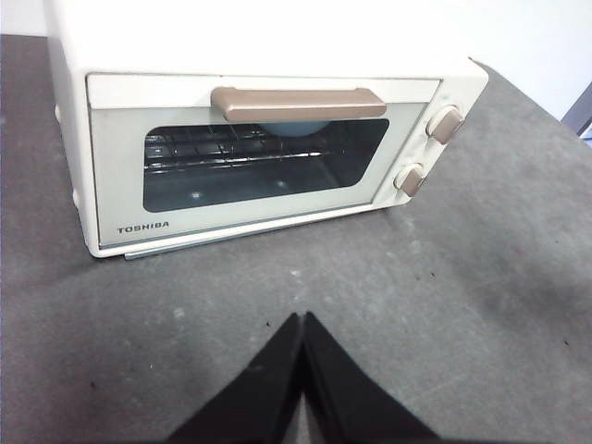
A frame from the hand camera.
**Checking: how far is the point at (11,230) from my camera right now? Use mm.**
380 mm

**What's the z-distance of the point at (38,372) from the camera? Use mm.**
309 mm

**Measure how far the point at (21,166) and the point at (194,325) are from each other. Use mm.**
252 mm

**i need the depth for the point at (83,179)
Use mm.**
291 mm

